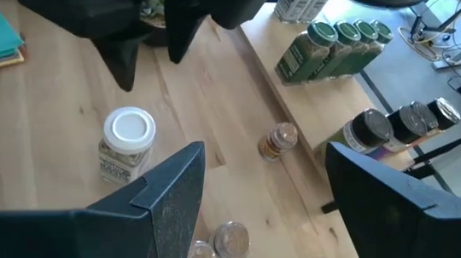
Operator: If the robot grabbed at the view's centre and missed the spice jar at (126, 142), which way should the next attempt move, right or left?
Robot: Left
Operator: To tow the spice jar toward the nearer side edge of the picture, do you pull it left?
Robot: Yes
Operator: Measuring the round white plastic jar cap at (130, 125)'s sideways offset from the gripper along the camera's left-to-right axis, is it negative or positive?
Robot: Negative
